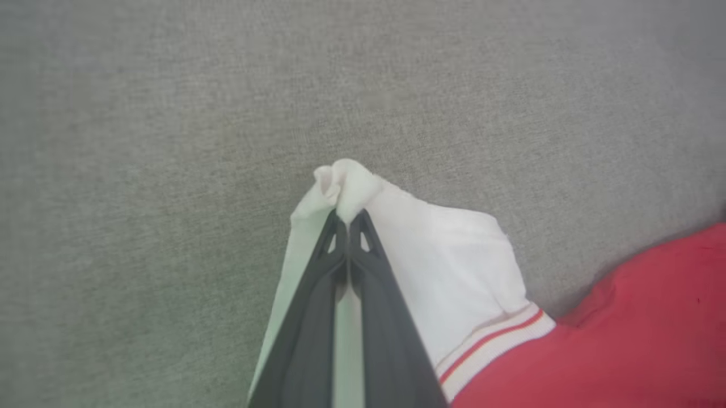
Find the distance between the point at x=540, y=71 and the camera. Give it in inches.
7.1 in
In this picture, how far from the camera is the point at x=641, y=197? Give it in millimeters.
185 mm
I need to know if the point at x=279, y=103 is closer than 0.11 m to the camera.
No
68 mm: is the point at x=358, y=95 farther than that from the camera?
Yes
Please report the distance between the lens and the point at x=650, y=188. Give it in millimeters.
188 mm
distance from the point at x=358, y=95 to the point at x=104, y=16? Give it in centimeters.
14.0 cm
